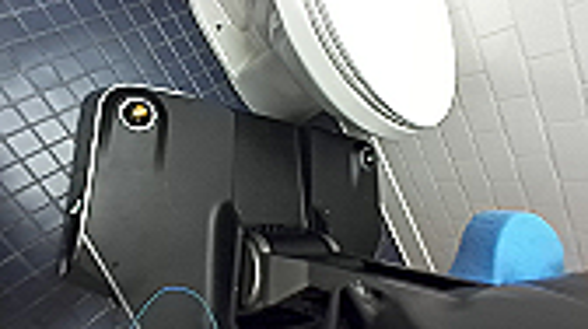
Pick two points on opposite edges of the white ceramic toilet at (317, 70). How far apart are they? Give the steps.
Physical size ≈ 57.5 cm
Endpoints: (229, 70), (453, 70)
Size in the image = 453 - 229 = 224 px
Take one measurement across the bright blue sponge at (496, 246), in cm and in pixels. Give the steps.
Physical size ≈ 13.9 cm
Endpoints: (460, 246), (561, 246)
Size in the image = 561 - 460 = 101 px
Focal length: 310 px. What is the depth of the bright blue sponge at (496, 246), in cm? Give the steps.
Distance = focal length × physical size / size in the image = 310 × 13.9 / 101 = 42.7 cm
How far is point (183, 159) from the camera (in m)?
0.534
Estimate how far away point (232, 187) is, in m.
0.579
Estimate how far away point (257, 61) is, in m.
0.831
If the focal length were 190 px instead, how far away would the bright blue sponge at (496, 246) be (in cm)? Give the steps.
Distance = focal length × physical size / size in the image = 190 × 13.9 / 101 = 26.1 cm
